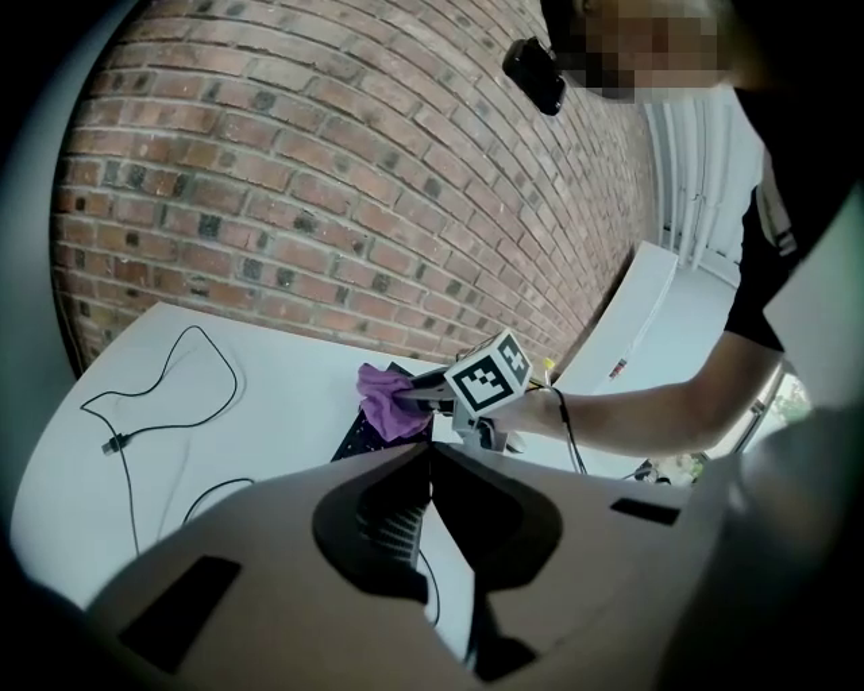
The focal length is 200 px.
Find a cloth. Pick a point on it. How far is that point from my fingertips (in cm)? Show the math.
Where the fingertips would meet: at (445, 437), depth ≈ 11.0 cm
Cloth: at (375, 385), depth ≈ 30.9 cm
Forward = object depth - fingertip depth = 30.9 - 11.0 = 19.9 cm
Right of the fingertips ≈ -9.5 cm
Down from the fingertips ≈ 1.2 cm
Total distance = √(forward² + right² + down²) = √(19.9² + (-9.5)² + 1.2²) = 22.1 cm
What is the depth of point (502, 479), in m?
0.067
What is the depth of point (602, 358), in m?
1.062
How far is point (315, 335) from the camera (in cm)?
43.5
